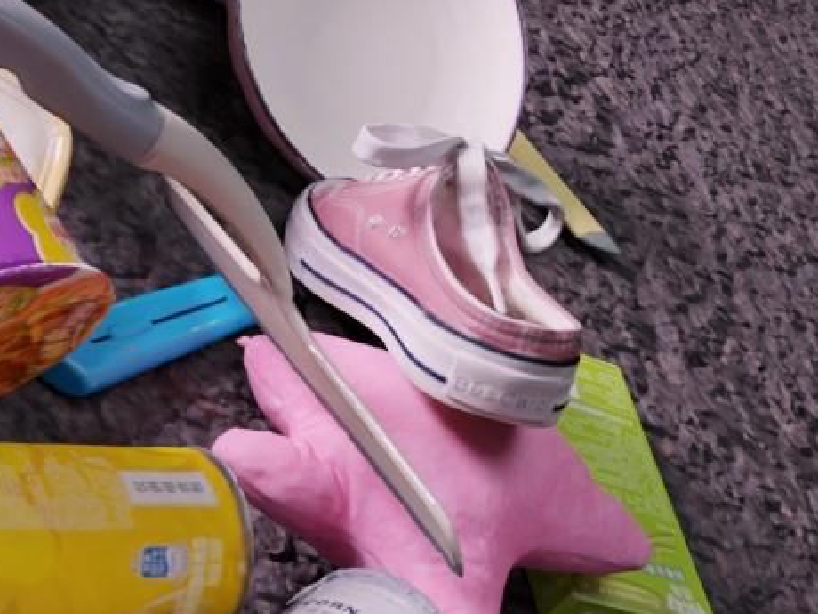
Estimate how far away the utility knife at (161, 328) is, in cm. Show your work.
Edges: (41, 379), (238, 298)
Real size across the line of sight ≈ 8.9 cm
Apparent size = √((238 - 41)² + (379 - 298)²) = 213 px
Focal length ≈ 1630 px
Distance = focal length × real size / apparent size = 1630 × 8.9 / 213 = 68.1 cm
